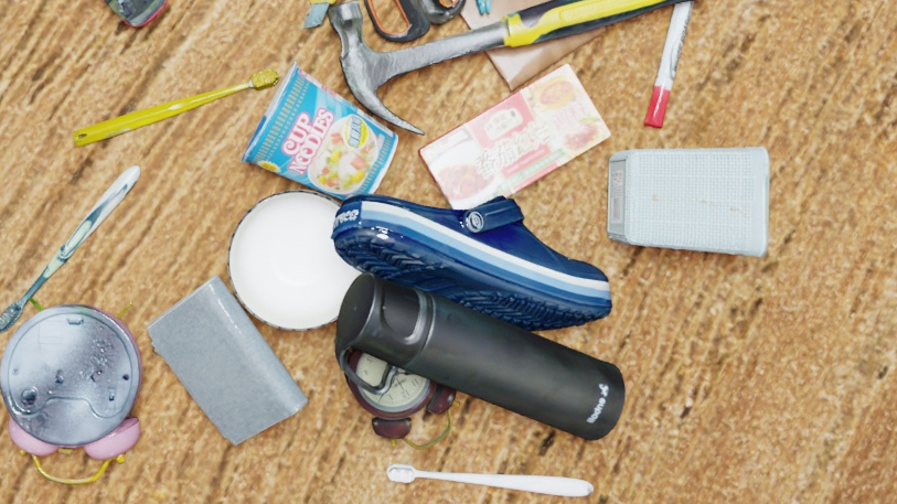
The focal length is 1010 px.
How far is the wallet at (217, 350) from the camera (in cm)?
86.0
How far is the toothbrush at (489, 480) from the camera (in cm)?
87.9
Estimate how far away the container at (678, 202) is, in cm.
85.4
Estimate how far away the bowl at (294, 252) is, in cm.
86.5
